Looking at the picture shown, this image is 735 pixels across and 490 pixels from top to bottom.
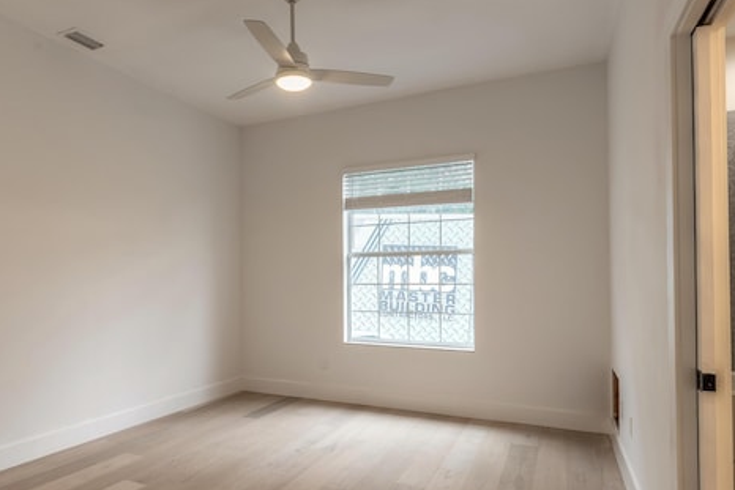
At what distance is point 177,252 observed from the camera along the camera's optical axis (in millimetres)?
4239

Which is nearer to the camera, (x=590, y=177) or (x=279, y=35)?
(x=279, y=35)

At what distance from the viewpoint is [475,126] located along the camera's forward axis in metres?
4.30

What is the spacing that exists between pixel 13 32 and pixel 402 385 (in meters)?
3.97

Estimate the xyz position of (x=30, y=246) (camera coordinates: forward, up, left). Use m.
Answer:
(3.00, -0.01, 2.25)

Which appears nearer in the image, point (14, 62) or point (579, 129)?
point (14, 62)

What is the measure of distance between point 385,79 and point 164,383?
3.08 m

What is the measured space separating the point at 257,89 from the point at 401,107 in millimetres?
1821

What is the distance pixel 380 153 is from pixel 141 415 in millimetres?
3143

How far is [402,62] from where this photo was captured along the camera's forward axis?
12.5 ft

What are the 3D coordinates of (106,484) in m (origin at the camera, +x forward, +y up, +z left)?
(2.59, -1.41, 1.53)

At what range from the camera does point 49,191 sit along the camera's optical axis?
3149 millimetres

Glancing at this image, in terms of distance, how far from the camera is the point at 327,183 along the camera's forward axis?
4812mm

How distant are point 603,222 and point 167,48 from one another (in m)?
3.51

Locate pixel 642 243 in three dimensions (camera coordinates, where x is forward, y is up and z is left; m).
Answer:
(2.34, 0.00, -1.26)

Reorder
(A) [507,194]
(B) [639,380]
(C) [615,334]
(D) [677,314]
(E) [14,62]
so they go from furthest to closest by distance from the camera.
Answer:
(A) [507,194] > (C) [615,334] > (E) [14,62] > (B) [639,380] > (D) [677,314]

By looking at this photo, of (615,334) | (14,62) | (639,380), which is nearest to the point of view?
(639,380)

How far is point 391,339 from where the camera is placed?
4555mm

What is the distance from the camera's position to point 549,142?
408 centimetres

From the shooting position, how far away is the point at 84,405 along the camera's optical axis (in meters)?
3.28

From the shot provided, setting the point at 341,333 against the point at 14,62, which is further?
the point at 341,333

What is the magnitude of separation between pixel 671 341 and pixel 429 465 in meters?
1.82

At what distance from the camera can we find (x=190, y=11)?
299 cm
